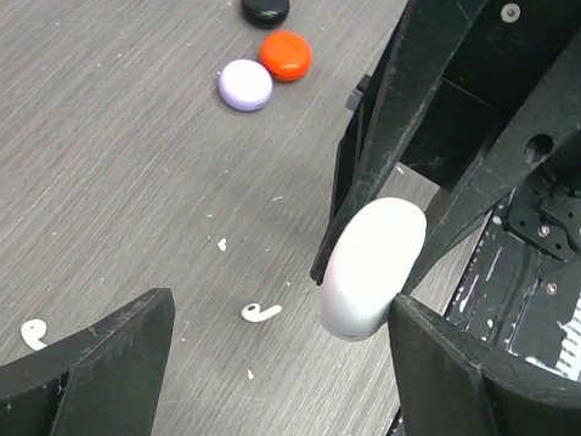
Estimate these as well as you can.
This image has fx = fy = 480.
> how far away is the spot at pixel (150,233) from the camera in this shot
Use cm. Roughly is fine. Write numbers in words.
thirty-eight centimetres
> how far away is the spot at pixel (12,261) from the camera in this shot
Use cm. Roughly is fine. Write numbers in words.
thirty-five centimetres
> how far away is the spot at pixel (3,38) from the camera in this shot
Use cm. Roughly is fine. Write numbers in words.
forty-two centimetres
> how far away is the spot at pixel (90,290) from the camera in this shot
Use cm. Roughly is fine. Write numbers in words.
thirty-six centimetres
> how far away is the spot at pixel (328,254) from the camera in this shot
Use cm. Roughly is fine. Write numbers in words.
eighteen centimetres
> how far away is the spot at pixel (170,202) from the camera in this shot
Use cm. Roughly is fine. Write numbers in words.
forty centimetres
